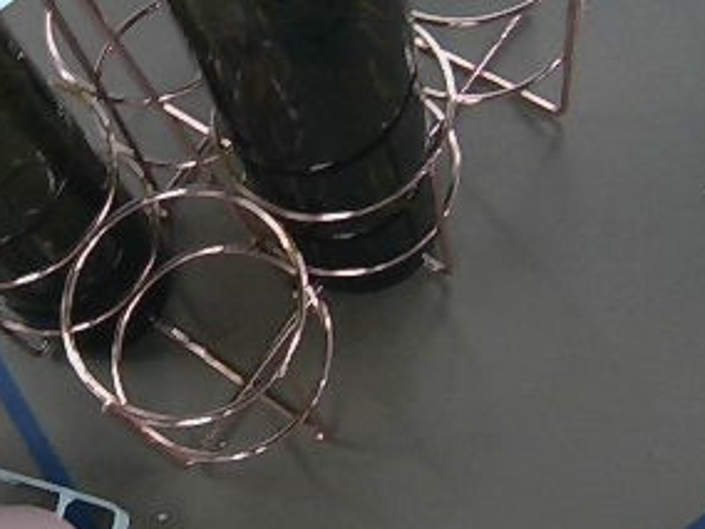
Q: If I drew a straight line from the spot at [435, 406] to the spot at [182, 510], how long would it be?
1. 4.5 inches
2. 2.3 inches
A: 1. 4.5 inches
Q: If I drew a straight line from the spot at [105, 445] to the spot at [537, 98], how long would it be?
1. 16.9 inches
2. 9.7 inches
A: 2. 9.7 inches
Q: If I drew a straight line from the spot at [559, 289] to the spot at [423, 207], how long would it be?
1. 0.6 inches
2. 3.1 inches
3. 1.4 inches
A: 2. 3.1 inches
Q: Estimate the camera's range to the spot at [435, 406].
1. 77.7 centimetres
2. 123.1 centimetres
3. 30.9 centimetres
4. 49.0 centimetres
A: 4. 49.0 centimetres
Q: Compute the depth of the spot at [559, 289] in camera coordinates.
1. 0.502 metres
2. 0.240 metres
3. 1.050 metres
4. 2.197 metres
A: 1. 0.502 metres
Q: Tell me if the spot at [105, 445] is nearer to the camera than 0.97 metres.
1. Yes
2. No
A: 1. Yes
